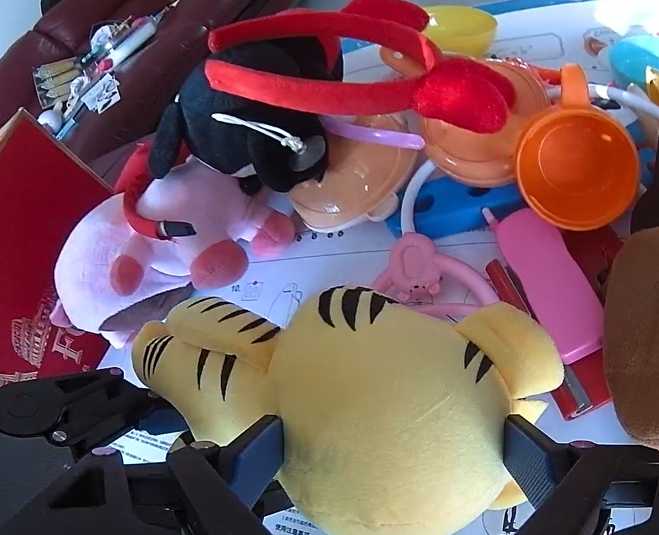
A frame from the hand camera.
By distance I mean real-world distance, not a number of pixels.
> distance pixel (85,472) and pixel (521,368)
Roughly is fine.
roughly 12cm
> hey which is further back, pixel (248,107) or pixel (153,282)
pixel (153,282)
> What's the camera's distance to pixel (107,22)? Roughly is fine.
roughly 164cm
> Which of pixel (234,256) and pixel (114,14) is the camera farther from?
pixel (114,14)
> Determine whether pixel (521,368) or pixel (85,472) is closer to the camera.
pixel (85,472)
